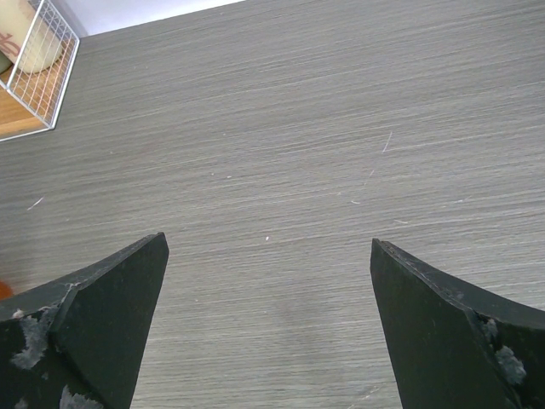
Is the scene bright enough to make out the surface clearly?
Yes, the light is even and bright enough to show the grain and small bits of debris on the surface.
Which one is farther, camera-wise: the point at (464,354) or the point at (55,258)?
The point at (55,258)
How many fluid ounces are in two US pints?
Two US pints are 32 US fluid ounces.
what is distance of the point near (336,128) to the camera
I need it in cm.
42.3cm
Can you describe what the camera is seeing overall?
The view is mostly an open grey surface with a wood-grain pattern and a few tiny bits of debris. A white wire basket with a wood-coloured base sits in the top left corner with something cream-coloured inside, and a bit of something orange shows at the left edge. Two dark, scuffed gripper fingers reach in from the bottom corners.
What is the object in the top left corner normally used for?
Holding or storing things
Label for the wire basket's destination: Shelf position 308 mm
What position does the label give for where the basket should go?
The label gives the shelf position as 308 mm.
